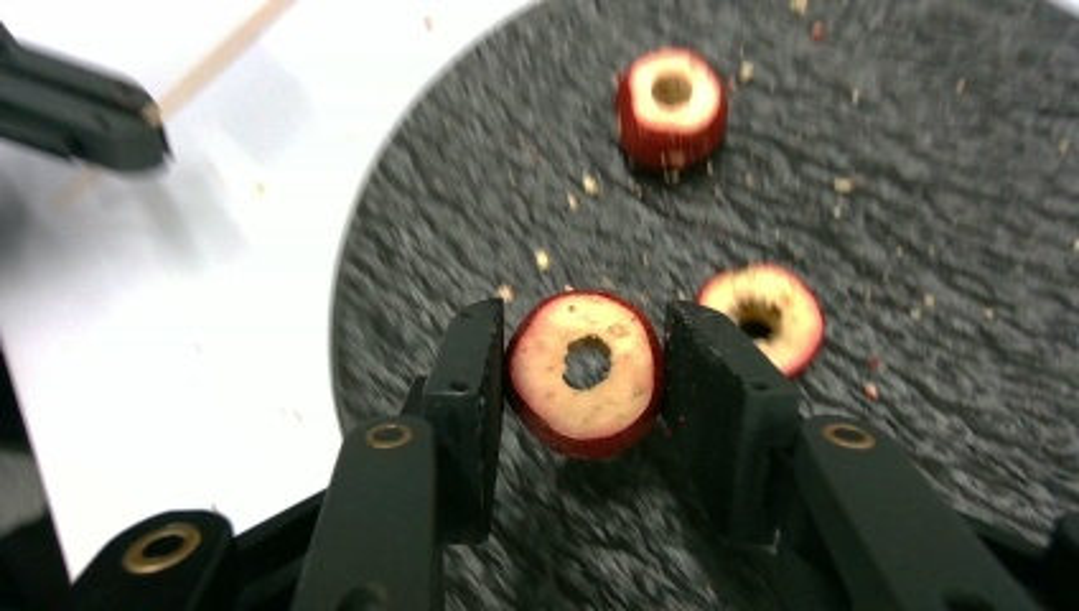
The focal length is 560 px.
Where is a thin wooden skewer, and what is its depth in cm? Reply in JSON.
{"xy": [227, 47], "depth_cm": 24.3}
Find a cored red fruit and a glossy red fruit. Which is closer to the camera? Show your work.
Cored red fruit: at (673, 95), depth ≈ 14.9 cm
Glossy red fruit: at (589, 418), depth ≈ 8.0 cm
Comparison: 8.0 < 14.9
Closer to the camera: glossy red fruit
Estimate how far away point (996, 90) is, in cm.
13.7
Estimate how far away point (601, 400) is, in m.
0.081
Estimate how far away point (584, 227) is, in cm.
16.0
